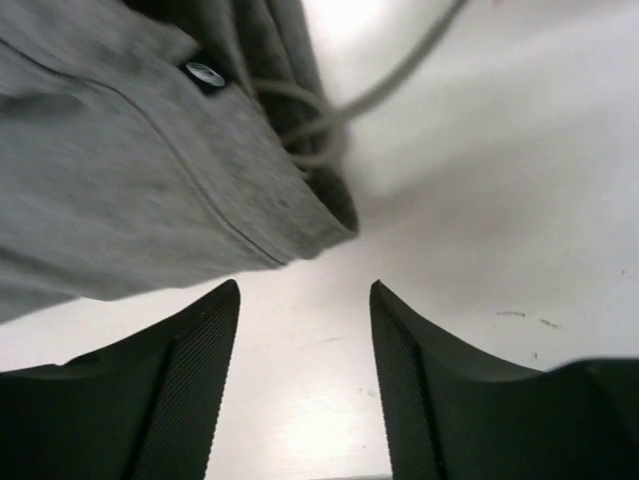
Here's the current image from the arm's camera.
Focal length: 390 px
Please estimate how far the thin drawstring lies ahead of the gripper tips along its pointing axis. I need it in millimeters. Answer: About 87 millimeters.
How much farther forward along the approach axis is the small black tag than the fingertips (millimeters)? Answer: About 53 millimeters.
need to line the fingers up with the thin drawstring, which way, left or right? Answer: Right.
